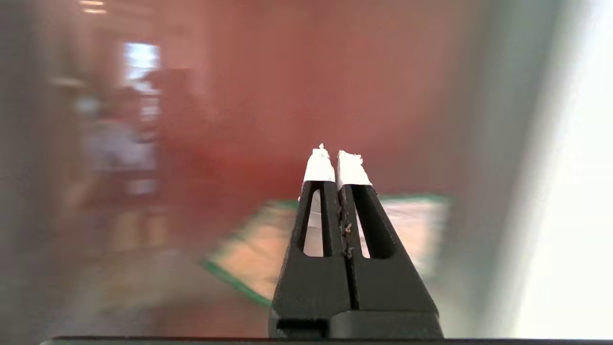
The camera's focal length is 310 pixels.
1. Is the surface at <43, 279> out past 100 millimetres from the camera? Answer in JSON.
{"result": true}
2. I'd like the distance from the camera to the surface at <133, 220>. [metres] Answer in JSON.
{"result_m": 0.225}
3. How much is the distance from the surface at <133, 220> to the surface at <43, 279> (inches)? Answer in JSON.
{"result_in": 3.2}
